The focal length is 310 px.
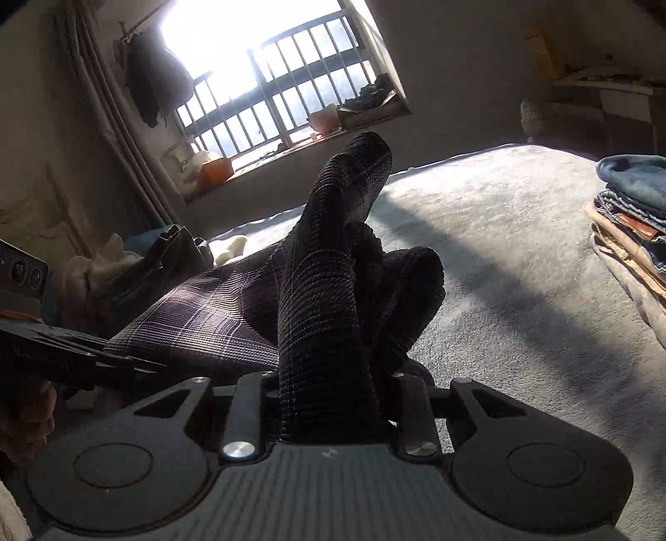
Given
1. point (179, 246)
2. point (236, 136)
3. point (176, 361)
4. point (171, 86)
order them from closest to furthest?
point (176, 361), point (179, 246), point (171, 86), point (236, 136)

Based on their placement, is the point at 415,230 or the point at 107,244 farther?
the point at 107,244

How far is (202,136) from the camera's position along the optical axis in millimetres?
2089

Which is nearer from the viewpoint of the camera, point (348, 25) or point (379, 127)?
point (379, 127)

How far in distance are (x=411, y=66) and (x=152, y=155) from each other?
4.813 feet

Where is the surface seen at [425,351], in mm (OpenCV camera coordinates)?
(87, 61, 276)

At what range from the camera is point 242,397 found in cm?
7.5

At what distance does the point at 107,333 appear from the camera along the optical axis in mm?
488

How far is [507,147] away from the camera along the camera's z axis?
721mm

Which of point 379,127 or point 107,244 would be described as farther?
point 379,127

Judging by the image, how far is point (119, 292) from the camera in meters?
0.531

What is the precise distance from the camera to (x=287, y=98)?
189.6 cm

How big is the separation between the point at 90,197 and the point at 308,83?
157.3 cm

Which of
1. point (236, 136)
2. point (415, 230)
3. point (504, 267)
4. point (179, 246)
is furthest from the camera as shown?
point (236, 136)

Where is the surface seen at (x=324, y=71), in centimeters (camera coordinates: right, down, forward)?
(-4.6, -146.8, 176.5)

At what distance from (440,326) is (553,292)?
12.9 cm

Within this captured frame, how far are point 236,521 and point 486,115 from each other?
159.7 centimetres

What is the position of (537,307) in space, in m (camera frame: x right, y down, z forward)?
(0.201, 0.021, 0.256)

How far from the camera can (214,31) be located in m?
1.553

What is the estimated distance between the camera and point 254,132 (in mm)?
2048

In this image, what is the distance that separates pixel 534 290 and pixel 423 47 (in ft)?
4.524

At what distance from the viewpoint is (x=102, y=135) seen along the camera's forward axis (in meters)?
1.222

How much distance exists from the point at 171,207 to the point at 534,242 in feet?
5.733
